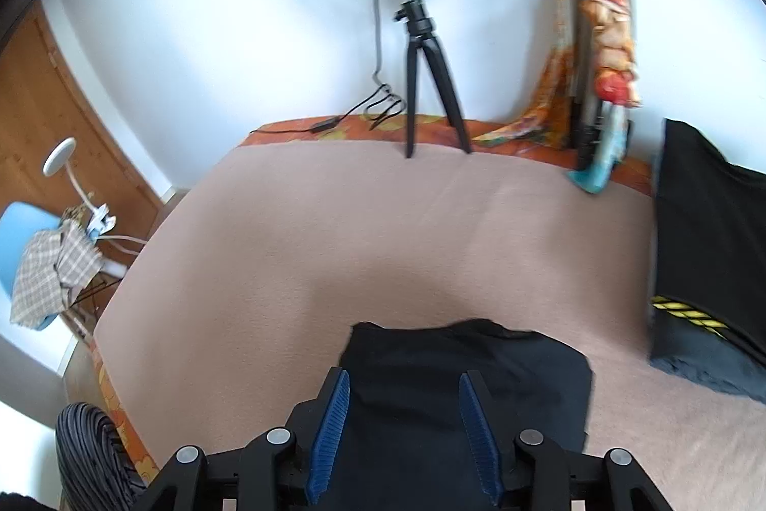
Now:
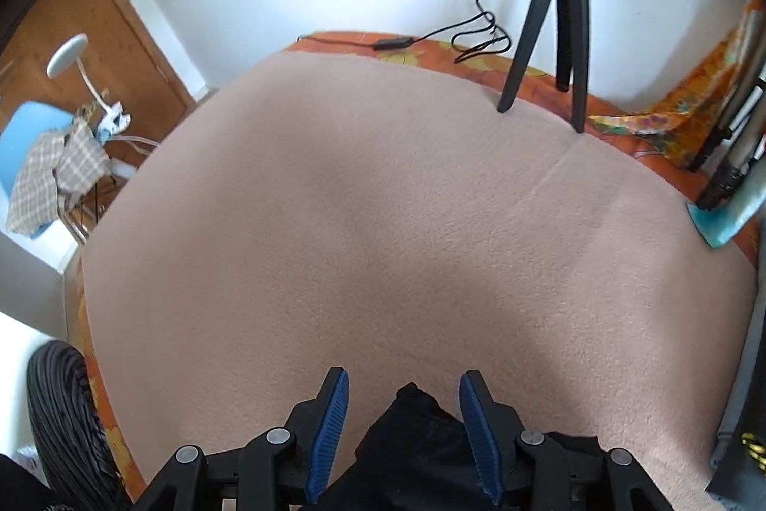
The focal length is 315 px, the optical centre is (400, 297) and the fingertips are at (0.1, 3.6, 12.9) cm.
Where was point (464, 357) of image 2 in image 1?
[403, 316]
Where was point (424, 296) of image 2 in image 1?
[369, 287]
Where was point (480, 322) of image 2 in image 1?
[409, 292]
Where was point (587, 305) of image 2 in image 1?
[487, 262]
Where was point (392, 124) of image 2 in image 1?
[333, 188]
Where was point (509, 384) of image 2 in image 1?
[438, 324]
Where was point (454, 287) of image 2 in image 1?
[389, 276]
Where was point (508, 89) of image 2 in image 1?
[409, 138]
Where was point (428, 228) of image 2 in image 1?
[365, 247]
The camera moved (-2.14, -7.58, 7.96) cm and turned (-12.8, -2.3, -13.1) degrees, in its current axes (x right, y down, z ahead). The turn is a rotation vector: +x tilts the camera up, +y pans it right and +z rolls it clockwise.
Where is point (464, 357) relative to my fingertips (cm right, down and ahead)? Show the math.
In image 1: (403, 316)
Lens distortion: small
With the camera's turn undone = (403, 316) rotated by (12.8, 2.3, 13.1) degrees = (419, 247)
Shift in y = 247 - 357 = -110 px
Pixels from centre = 247 - 297 = -50 px
Depth = (focal length * move down - pixels from centre * move ahead) / shift = (315 * (-7.58) - (-50) * 7.96) / (-110) = (-2387.7 - (-398)) / (-110) = -1989.7 / (-110) = 18.1 cm
Right of the camera = (x - centre x) * depth / focal length = (464 - 400) * 18.1 / 315 = 3.7 cm
Down from the camera = (y - centre y) * depth / focal length = (357 - 297) * 18.1 / 315 = 3.4 cm
From the fingertips = (right, down, depth) - fingertips = (3.7, 3.4, 18.1) - (0.1, 3.6, 12.9) = (3.6, -0.2, 5.2) cm
Between the fingers? no
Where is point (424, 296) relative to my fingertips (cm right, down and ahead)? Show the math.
In image 1: (369, 287)
Lens distortion: small
With the camera's turn undone = (369, 287) rotated by (12.8, 2.3, 13.1) degrees = (392, 210)
Shift in y = 210 - 296 = -86 px
Pixels from centre = 210 - 297 = -87 px
Depth = (focal length * move down - pixels from centre * move ahead) / shift = (315 * (-7.58) - (-87) * 7.96) / (-86) = (-2387.7 - (-692.52)) / (-86) = -1695.18 / (-86) = 19.7 cm
Right of the camera = (x - centre x) * depth / focal length = (424 - 400) * 19.7 / 315 = 1.5 cm
Down from the camera = (y - centre y) * depth / focal length = (296 - 297) * 19.7 / 315 = -0.1 cm
From the fingertips = (right, down, depth) - fingertips = (1.5, -0.1, 19.7) - (0.1, 3.6, 12.9) = (1.4, -3.7, 6.8) cm
Between the fingers? no
